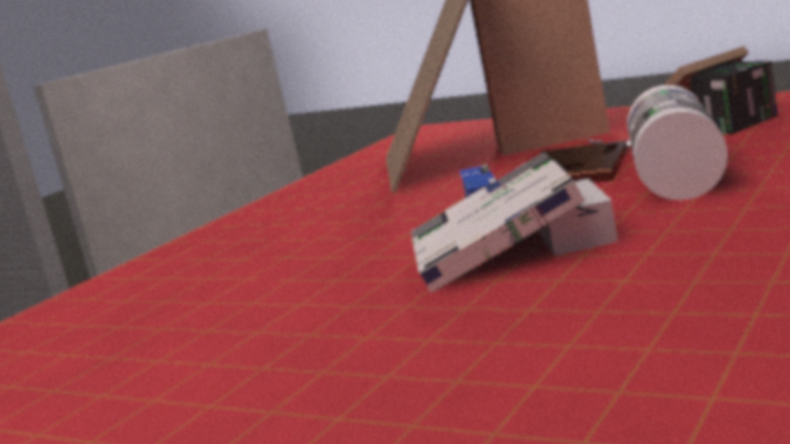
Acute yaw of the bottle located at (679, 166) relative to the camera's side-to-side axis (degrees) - 79 deg
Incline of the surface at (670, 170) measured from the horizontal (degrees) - 90 deg
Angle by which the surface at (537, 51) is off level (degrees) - 90 deg
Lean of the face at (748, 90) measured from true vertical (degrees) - 0 deg
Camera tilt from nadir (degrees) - 75 deg
